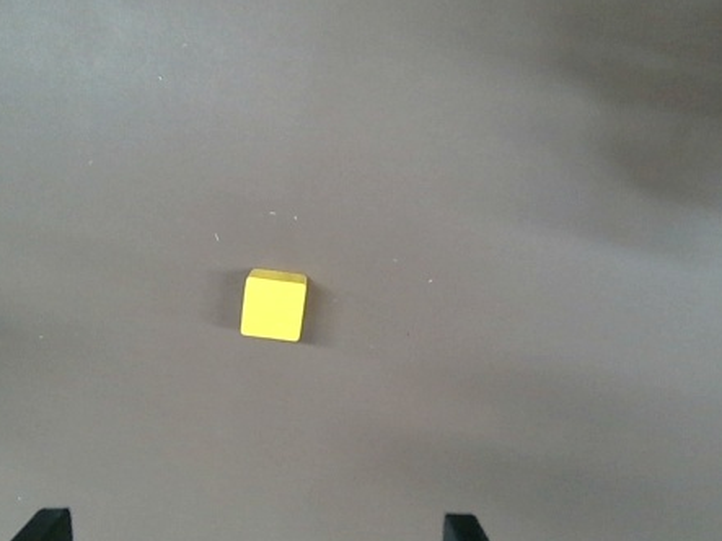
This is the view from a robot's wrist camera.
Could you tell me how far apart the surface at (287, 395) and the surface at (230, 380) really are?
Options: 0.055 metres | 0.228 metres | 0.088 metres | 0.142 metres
0.055 metres
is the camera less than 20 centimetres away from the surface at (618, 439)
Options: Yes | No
No
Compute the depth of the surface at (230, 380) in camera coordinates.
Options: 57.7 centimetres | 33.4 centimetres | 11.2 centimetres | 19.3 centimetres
57.7 centimetres
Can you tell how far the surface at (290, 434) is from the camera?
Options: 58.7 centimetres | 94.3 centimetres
58.7 centimetres
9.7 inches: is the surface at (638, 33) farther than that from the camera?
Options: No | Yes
Yes
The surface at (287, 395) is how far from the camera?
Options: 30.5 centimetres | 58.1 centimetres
58.1 centimetres
